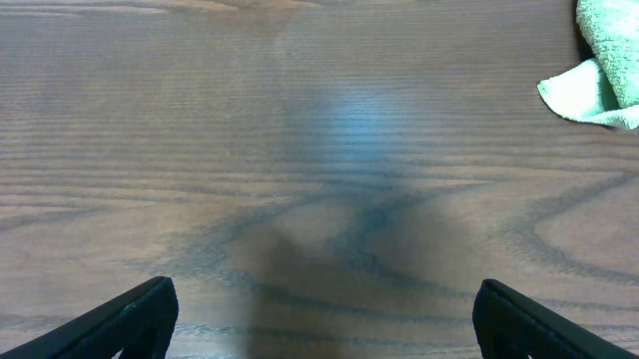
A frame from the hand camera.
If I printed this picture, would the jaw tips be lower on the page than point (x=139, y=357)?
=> no
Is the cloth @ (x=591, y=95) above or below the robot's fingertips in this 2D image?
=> above
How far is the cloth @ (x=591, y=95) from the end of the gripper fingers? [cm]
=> 27.3
